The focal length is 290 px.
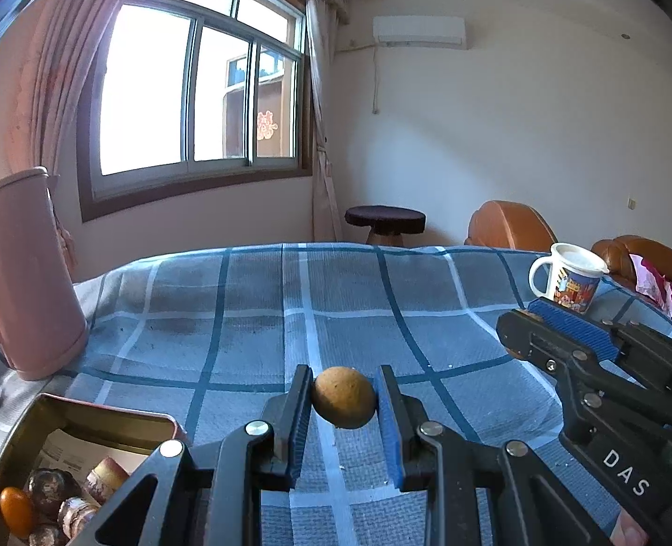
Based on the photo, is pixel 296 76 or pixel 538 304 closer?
pixel 538 304

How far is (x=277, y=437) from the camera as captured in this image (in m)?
0.070

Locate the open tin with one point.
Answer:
[104, 421]

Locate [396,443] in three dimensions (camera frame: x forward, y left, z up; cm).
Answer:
(6.9, -1.7, -4.7)

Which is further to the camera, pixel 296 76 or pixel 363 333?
pixel 296 76

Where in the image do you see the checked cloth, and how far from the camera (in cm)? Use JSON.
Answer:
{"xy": [263, 313], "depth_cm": 30.9}

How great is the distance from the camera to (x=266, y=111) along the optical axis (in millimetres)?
1805

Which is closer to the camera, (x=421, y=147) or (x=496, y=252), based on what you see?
(x=496, y=252)

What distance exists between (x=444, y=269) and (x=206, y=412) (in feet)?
1.105

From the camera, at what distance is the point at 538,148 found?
5.847 ft

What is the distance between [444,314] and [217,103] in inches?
65.78

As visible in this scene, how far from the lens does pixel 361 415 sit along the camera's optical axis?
9.6 centimetres

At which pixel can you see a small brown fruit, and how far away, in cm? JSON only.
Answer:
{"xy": [345, 403], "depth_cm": 9.6}

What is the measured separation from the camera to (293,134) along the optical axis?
211.5 centimetres

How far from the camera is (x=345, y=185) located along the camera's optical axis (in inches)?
101.00

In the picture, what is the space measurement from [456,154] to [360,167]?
85.2 centimetres

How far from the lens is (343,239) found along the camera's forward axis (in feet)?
8.489

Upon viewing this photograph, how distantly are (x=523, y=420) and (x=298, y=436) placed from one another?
0.659 ft

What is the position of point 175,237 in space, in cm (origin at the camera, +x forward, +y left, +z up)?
(117.5, 73.5, 17.8)

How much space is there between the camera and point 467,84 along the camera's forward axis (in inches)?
72.30
